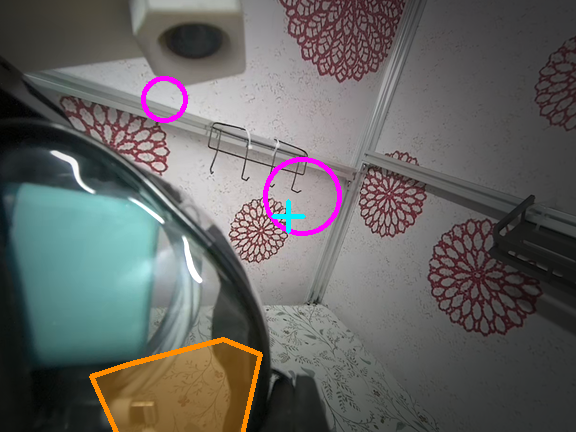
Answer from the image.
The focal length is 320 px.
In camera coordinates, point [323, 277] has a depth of 96 centimeters.
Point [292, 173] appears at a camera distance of 80 centimeters.
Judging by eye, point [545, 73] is 56 centimeters from the camera.
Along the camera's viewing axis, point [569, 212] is 51 centimeters out.
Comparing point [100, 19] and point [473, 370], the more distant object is point [473, 370].
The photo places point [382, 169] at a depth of 83 centimeters.
